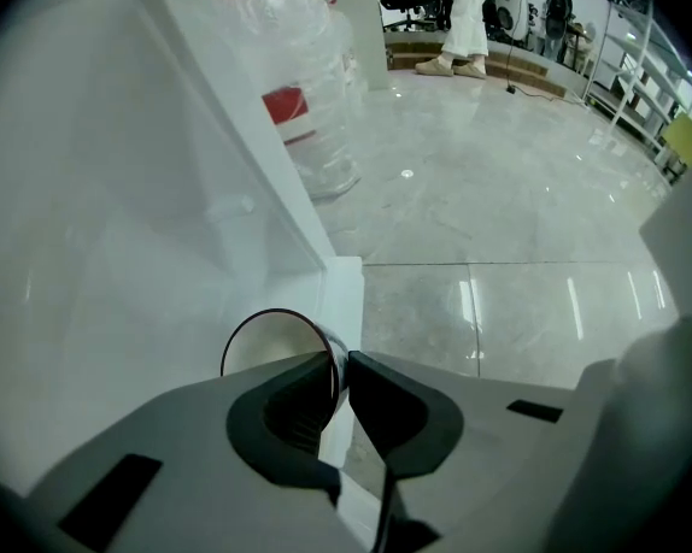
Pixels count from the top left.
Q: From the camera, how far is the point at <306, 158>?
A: about 33 centimeters
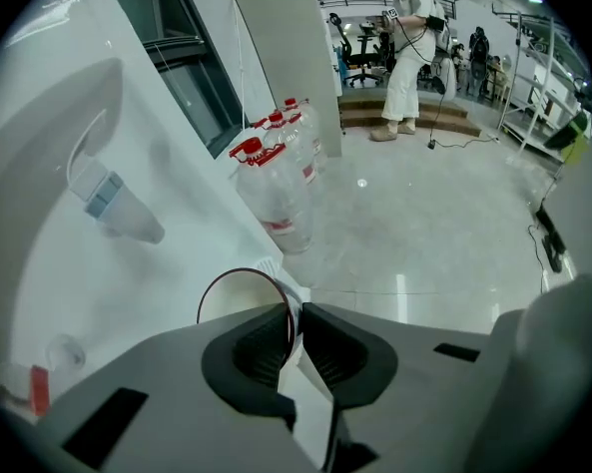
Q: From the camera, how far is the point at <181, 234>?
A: about 14 centimeters
